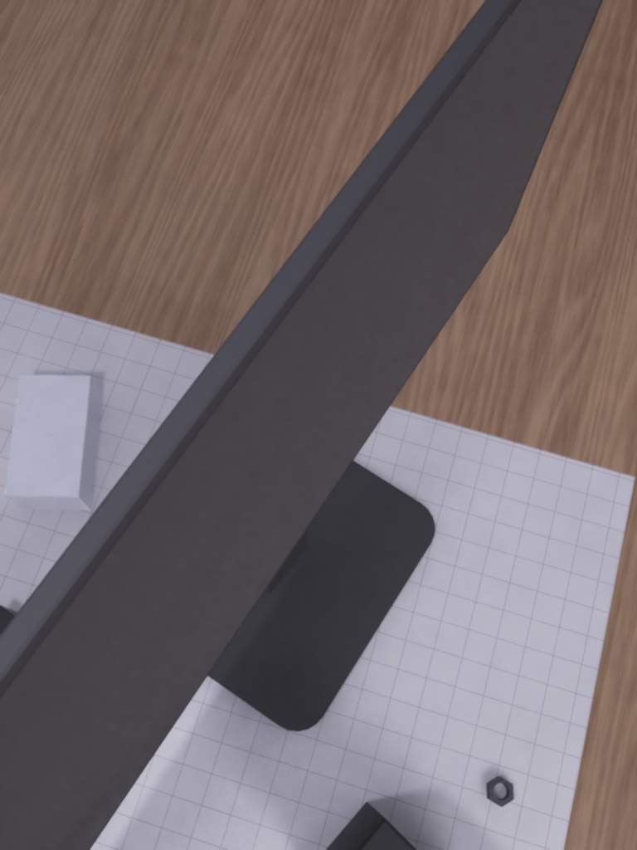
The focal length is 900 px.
1. Before I do anything, I need to know how wide the nut is. Use cm.
2.0
2. Tell me how far it is between the monitor seen at (279, 456) and the nut seen at (508, 789). Use cm.
43.6
3. I need to know which is nearer the camera, the nut or the monitor.
monitor
